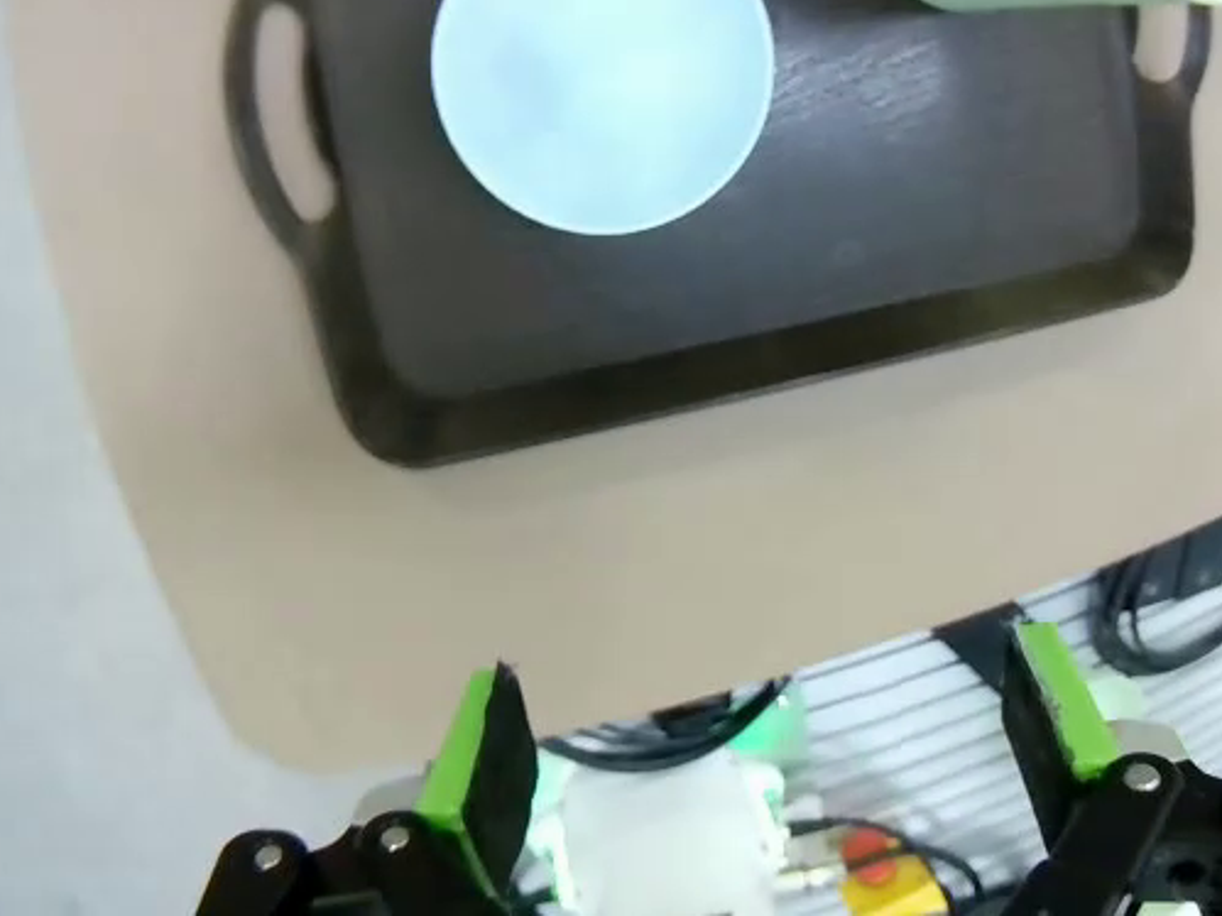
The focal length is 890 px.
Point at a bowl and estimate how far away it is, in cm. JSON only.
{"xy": [603, 52], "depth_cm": 32.4}
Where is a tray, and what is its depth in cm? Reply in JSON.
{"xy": [958, 180], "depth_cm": 40.5}
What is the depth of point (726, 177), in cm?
34.7
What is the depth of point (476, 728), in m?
0.110
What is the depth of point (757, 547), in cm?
43.1
